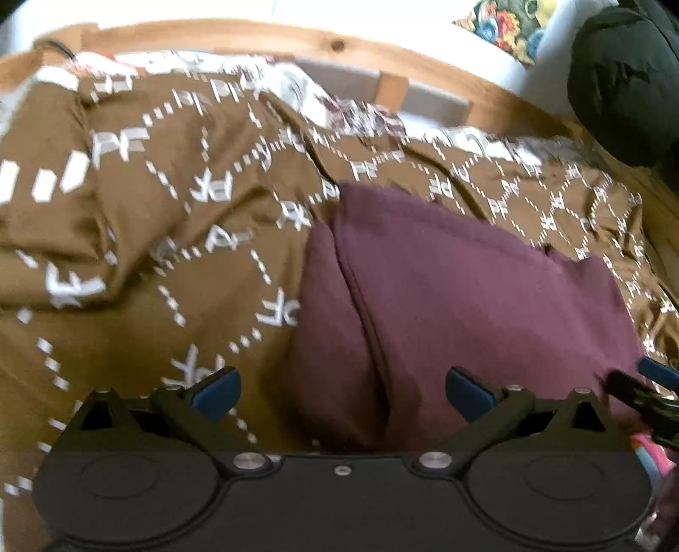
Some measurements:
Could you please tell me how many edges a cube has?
Twelve edges
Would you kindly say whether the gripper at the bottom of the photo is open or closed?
The gripper is open, with its two fingers spread apart.
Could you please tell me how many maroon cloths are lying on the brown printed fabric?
One maroon cloth
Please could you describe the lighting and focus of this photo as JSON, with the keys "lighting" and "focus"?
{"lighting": "bright", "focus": "slightly soft"}
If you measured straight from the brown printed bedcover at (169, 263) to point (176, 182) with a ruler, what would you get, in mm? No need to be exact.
47
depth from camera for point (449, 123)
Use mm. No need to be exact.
513
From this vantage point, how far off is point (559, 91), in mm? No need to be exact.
523
